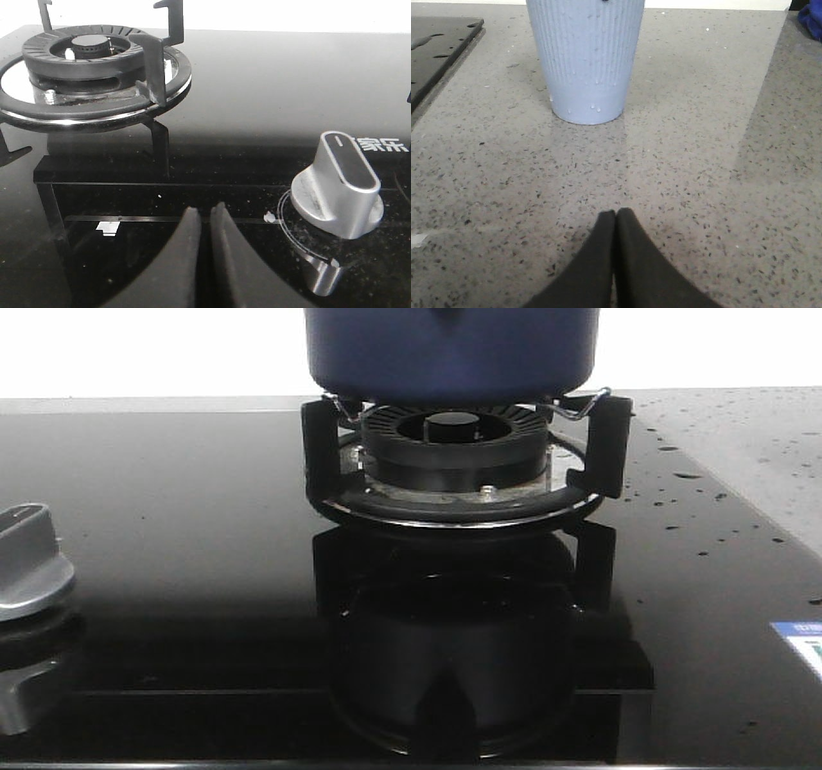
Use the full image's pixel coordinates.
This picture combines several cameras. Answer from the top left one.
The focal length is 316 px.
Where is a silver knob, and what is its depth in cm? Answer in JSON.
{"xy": [337, 186], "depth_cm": 14.1}
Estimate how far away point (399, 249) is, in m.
0.158
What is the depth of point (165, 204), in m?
0.183
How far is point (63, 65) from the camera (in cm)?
26.3
